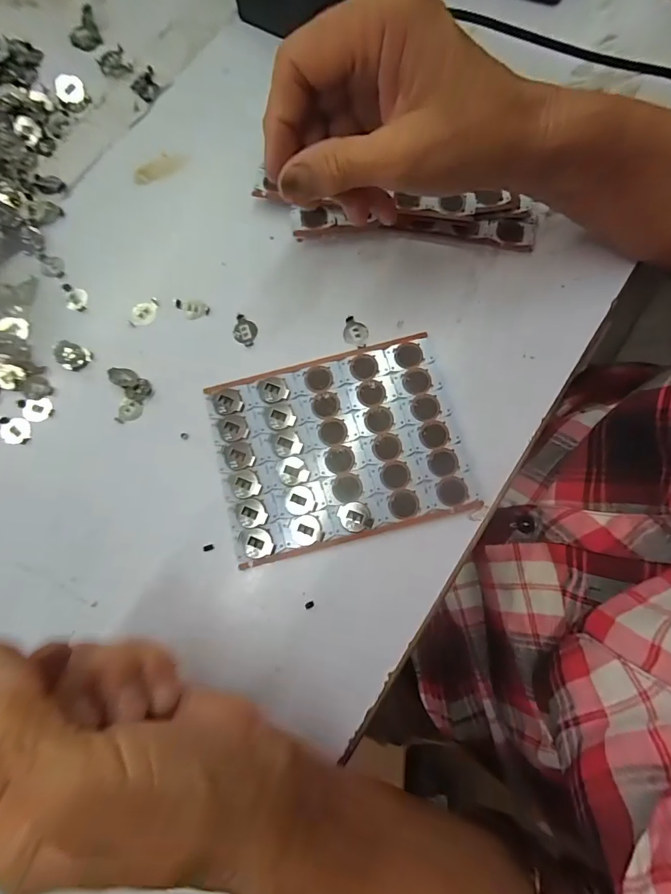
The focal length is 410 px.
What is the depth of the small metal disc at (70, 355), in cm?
27.1
